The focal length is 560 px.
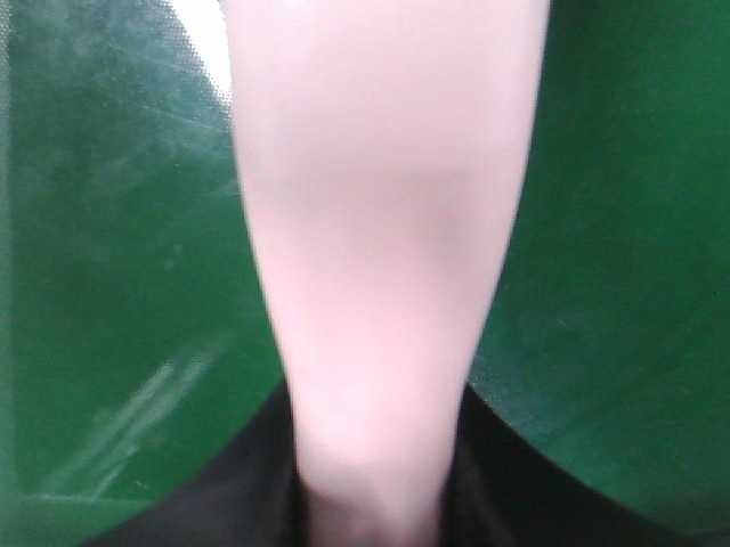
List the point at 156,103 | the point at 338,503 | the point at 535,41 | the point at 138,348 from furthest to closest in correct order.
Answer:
the point at 138,348
the point at 156,103
the point at 535,41
the point at 338,503

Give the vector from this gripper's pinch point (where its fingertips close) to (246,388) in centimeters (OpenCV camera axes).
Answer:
(-4.5, 2.0, 9.1)

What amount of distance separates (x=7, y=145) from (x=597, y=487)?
0.24 meters

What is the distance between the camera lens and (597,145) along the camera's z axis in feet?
0.59

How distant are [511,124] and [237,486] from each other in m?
0.07

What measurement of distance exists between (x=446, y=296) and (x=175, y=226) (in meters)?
0.14

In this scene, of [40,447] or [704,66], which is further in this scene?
[40,447]

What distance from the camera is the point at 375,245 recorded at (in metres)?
0.07

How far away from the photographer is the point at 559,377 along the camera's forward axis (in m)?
0.20

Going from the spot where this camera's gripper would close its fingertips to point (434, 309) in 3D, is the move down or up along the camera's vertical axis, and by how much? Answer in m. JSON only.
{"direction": "up", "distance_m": 0.022}

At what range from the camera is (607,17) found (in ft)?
0.55

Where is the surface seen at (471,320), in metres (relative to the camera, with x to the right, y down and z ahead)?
(0.015, 0.010, 0.083)

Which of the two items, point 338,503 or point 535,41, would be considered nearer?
point 338,503

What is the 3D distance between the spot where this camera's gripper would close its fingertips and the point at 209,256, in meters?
0.10

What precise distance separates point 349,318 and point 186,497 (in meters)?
0.03

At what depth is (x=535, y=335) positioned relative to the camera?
0.657 feet

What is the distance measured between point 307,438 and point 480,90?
0.05 metres

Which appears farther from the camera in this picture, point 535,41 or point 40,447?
point 40,447

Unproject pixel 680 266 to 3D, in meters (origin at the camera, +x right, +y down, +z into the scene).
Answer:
(0.104, 0.004, 0.188)

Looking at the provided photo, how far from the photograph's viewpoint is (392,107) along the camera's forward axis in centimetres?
7.0

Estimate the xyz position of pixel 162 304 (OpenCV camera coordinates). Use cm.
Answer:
(-7.3, 1.8, 20.2)

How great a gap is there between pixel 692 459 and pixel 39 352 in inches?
9.67

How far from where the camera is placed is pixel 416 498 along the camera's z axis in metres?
0.07

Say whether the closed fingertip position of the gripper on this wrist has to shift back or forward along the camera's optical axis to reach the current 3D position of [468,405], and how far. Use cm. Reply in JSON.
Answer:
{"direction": "back", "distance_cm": 2.4}

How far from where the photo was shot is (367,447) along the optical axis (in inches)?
3.20

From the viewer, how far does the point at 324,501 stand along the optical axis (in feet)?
0.22

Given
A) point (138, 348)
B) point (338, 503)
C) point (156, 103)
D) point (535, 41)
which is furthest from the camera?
point (138, 348)
